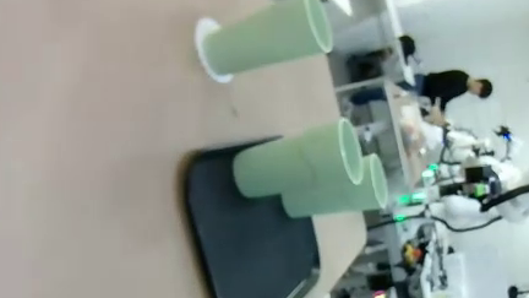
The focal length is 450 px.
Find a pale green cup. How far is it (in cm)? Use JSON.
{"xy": [325, 156], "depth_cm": 54.1}
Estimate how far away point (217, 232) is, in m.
0.537
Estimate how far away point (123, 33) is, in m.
0.424
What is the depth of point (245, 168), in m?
0.589
